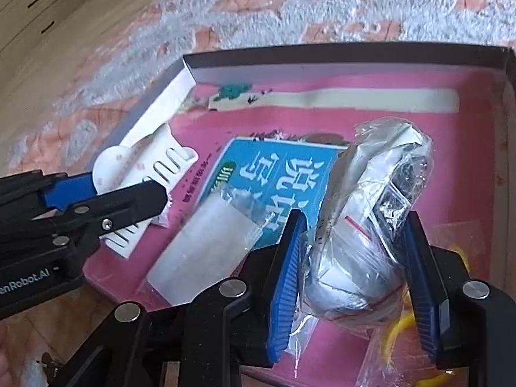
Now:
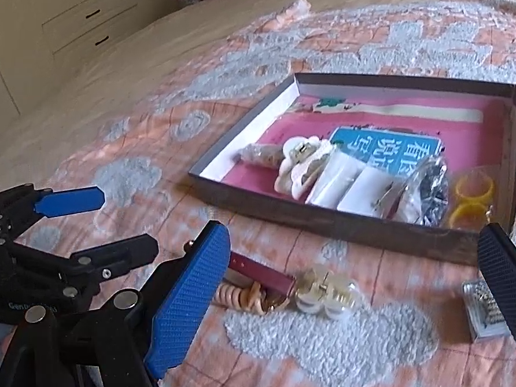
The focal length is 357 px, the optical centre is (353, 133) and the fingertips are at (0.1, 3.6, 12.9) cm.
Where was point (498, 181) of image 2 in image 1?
[490, 237]
